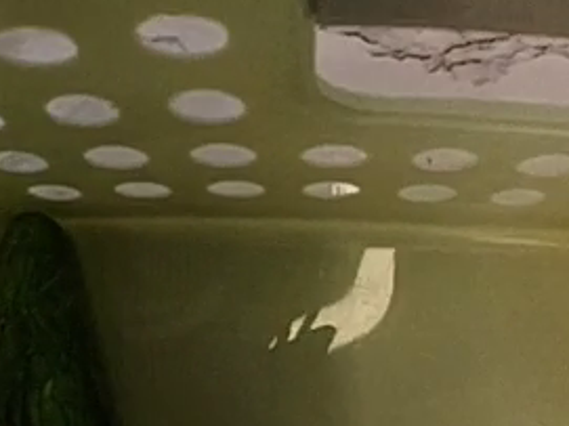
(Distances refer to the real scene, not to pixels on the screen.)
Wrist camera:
For the log: distance between point (x=444, y=202) and point (x=204, y=217)? It's about 1.7 inches.
Give me the depth of point (x=399, y=53). Approximately 5.4 inches.
Depth order question: does point (x=87, y=114) come after point (x=448, y=284) going away from the camera? No
Give me the depth of point (x=204, y=217). The depth is 5.0 inches.
